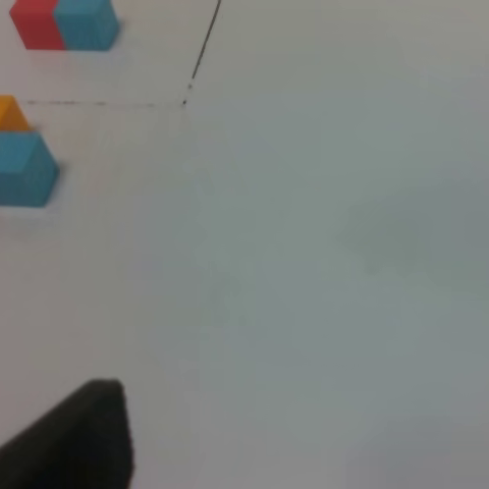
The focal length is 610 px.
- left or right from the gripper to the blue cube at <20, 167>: left
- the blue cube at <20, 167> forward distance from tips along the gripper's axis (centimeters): 32.7
